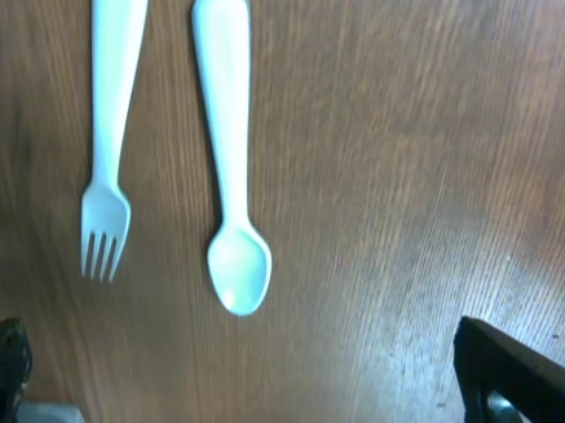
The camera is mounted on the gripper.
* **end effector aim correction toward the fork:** left by 5.0 cm / up by 4.5 cm
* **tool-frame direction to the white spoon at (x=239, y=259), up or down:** down
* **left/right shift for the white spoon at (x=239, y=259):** right by 0.4 cm
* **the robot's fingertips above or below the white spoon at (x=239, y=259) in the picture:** below
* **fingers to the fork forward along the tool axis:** 10.7 cm
